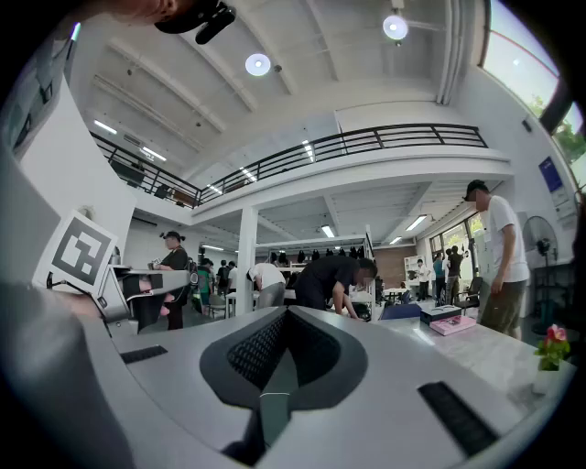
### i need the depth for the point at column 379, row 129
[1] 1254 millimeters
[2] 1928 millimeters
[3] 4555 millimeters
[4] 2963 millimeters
[2]

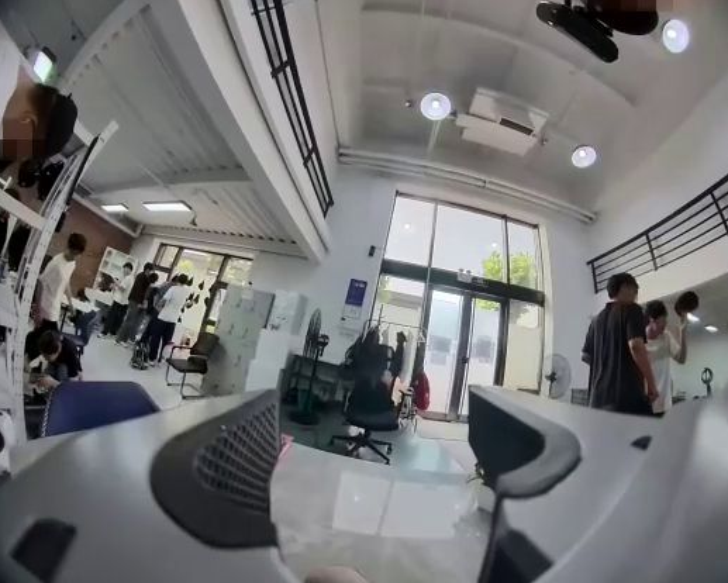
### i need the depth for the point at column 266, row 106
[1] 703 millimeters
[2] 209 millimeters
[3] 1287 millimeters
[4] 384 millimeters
[3]

